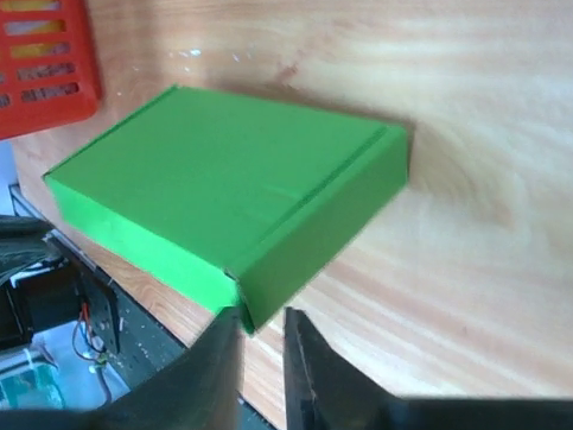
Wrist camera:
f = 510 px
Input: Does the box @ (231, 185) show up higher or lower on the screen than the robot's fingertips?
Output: higher
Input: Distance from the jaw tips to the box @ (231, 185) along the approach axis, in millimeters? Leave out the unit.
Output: 44
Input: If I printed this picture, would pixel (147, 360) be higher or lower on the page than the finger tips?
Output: lower
